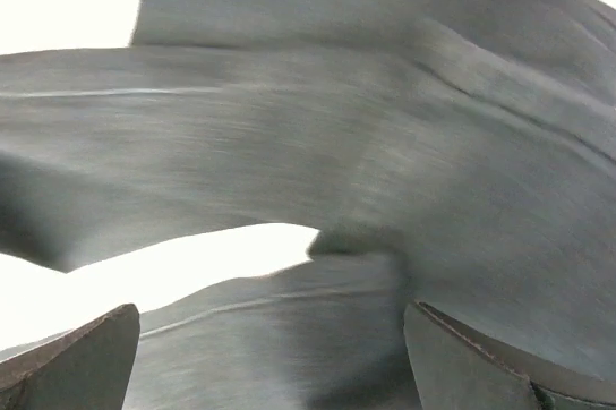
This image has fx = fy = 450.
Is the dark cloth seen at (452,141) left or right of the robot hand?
right

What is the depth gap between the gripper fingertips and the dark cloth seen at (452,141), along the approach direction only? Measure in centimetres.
7.4

